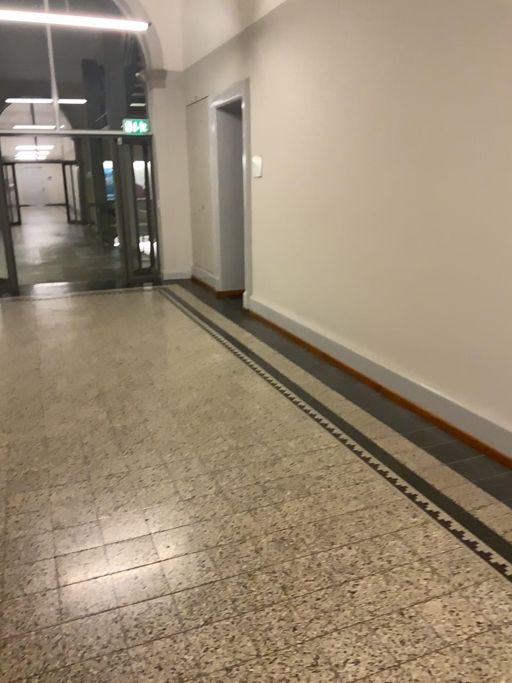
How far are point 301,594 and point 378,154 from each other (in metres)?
2.99

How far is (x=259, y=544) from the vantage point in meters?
2.40

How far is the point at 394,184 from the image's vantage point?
3.83 meters

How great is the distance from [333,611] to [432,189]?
2498 mm

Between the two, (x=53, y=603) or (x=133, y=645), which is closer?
(x=133, y=645)

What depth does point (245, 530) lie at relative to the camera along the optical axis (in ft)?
8.16

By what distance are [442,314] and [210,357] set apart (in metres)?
2.07

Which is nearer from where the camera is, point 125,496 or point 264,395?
point 125,496

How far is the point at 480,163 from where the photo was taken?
120 inches

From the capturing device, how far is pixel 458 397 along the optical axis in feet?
11.3

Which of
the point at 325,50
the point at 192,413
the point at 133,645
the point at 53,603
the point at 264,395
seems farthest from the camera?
the point at 325,50

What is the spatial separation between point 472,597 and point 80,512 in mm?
1710

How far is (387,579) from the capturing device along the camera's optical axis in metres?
2.18

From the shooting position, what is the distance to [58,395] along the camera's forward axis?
405 centimetres

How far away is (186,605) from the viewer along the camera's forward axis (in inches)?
81.0

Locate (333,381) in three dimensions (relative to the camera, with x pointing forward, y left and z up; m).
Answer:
(4.25, -0.59, -0.36)

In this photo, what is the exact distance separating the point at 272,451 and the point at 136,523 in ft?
3.08

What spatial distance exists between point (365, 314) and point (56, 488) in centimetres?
257

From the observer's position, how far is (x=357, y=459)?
310cm

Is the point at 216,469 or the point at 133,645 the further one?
the point at 216,469

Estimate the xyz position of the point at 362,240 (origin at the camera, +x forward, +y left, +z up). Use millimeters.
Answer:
(4285, -817, 711)

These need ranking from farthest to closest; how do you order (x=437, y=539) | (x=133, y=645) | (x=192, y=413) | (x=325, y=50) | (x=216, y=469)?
(x=325, y=50), (x=192, y=413), (x=216, y=469), (x=437, y=539), (x=133, y=645)

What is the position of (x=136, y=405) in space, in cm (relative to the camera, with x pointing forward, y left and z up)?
(386, 81, -49)
